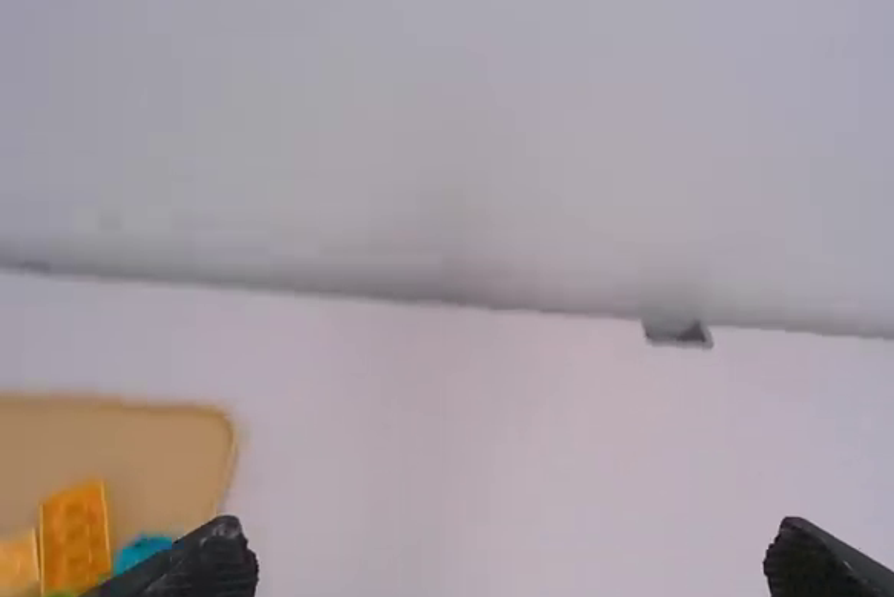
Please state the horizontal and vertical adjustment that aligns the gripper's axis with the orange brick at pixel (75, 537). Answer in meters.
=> Shift 0.242 m left and 0.178 m down.
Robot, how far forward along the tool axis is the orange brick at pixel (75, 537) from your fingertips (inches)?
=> 7.1 in ahead.
